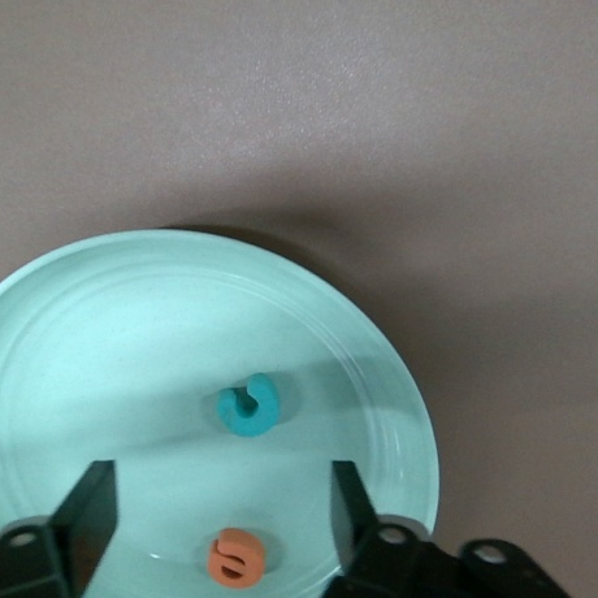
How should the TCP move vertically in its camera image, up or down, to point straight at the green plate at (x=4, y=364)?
up
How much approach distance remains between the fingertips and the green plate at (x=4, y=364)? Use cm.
3.8
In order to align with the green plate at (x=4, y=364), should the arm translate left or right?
left
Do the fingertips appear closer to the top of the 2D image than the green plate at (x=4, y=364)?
no
